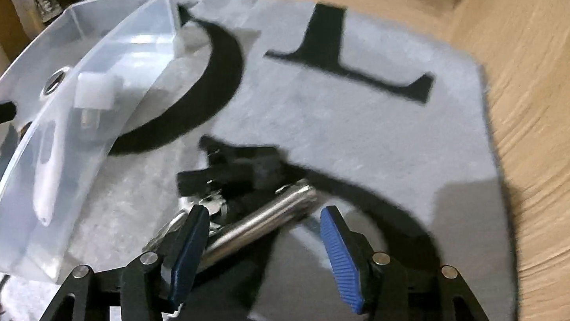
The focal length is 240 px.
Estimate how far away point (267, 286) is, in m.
0.115
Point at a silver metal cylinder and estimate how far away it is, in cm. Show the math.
Position in the image: (297, 199)
Edges: (248, 216), (261, 237)
Apparent size = √((261 - 248)² + (237 - 216)²) = 25 px
True size ≈ 1.3 cm
Distance = focal length × true size / apparent size = 240 × 1.3 / 25 = 12.5 cm
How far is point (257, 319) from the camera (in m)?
0.105
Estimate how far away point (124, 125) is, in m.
0.177
